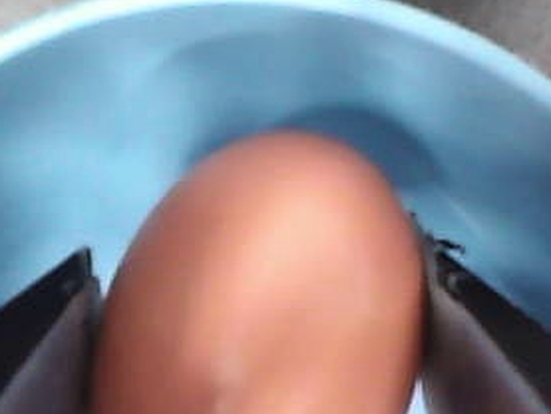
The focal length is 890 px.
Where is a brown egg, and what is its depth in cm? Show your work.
Pixel: (257, 345)
Endpoints: (102, 329), (412, 380)
Size in pixels = sqrt((412 - 102)**2 + (380 - 329)**2) = 314 px
True size ~ 3.9 cm
Depth = focal length * true size / size in pixels = 890 * 3.9 / 314 = 11.1 cm
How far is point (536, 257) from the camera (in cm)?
13.2
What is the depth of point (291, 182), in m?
0.115
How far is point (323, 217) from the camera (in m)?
0.112
